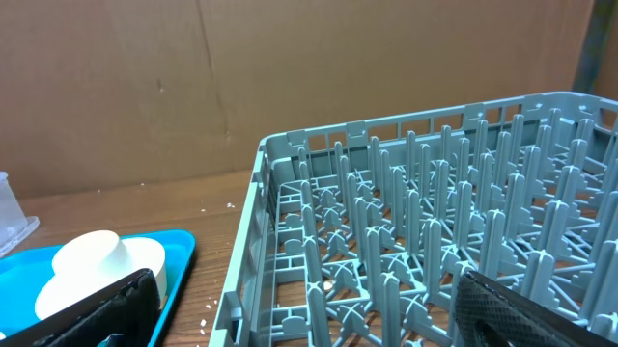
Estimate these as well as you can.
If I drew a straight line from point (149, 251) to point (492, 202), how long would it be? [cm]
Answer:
42.8 cm
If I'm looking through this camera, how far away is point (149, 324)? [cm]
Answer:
9.0 cm
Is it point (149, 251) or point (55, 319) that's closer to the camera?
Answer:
point (55, 319)
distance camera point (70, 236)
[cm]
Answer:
50.8 cm
